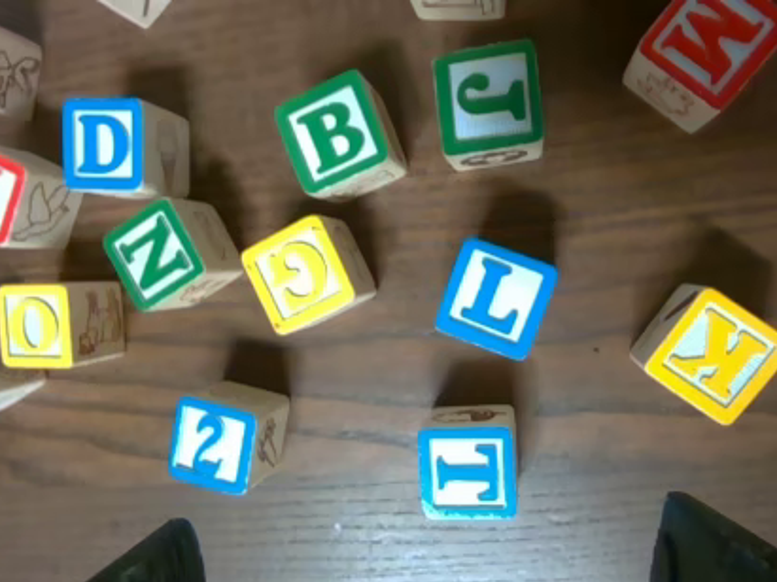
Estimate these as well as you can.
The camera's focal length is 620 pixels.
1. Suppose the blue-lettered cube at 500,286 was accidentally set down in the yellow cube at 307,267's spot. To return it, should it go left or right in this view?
right
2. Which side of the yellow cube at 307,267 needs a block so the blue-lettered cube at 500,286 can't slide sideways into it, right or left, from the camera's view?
right
